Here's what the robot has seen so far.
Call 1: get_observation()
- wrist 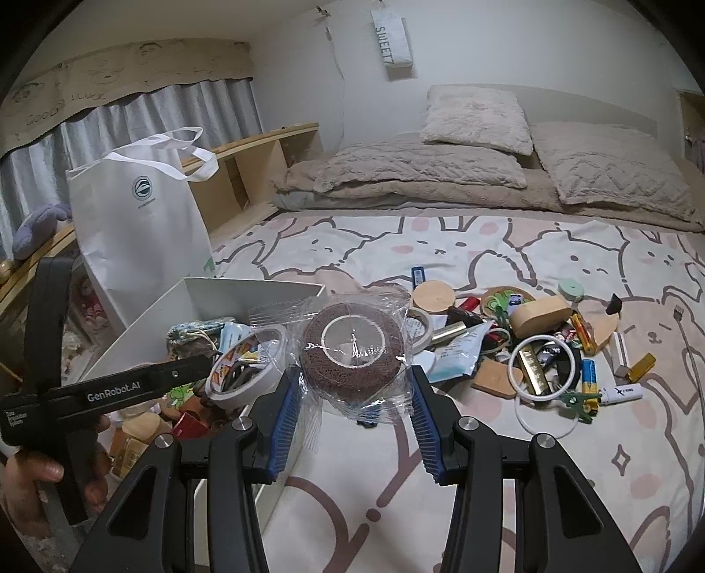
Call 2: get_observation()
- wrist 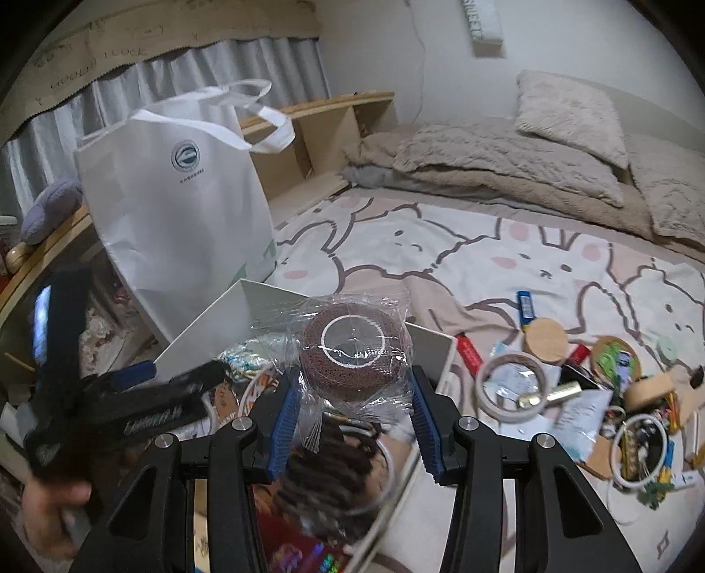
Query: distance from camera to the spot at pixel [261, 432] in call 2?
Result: 7.3 cm
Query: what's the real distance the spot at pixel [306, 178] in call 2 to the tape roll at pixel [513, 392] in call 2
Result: 102.4 cm
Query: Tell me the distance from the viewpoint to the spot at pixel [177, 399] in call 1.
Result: 26.1 cm
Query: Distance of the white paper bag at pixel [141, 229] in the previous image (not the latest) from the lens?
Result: 34.9 cm
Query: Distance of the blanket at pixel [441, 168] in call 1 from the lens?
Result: 71.1 cm
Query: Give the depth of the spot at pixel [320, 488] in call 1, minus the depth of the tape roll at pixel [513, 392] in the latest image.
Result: -4.5 cm
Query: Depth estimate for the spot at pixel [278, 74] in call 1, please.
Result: 96.7 cm
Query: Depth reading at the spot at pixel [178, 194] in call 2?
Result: 27.8 cm
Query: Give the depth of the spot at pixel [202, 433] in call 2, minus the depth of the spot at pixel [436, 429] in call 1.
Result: 16.2 cm
